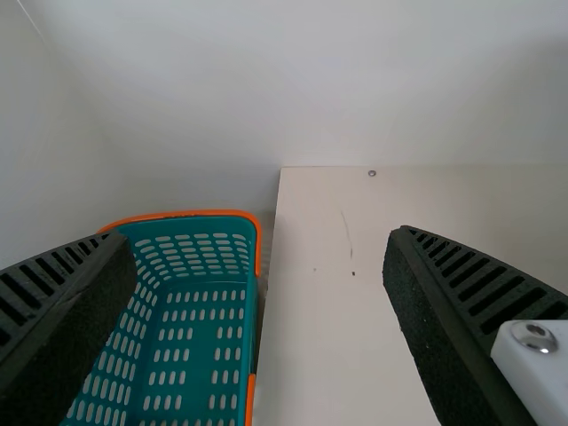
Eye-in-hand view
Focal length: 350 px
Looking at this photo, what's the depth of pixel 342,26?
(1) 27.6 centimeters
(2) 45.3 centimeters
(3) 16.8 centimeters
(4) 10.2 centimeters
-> 2
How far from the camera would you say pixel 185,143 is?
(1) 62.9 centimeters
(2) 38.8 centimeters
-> 1
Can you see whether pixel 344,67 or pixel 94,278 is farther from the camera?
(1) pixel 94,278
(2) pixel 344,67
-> 2
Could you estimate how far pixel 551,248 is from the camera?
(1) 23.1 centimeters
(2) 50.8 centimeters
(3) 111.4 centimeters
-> 2
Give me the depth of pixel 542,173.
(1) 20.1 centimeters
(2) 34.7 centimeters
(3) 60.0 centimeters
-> 3
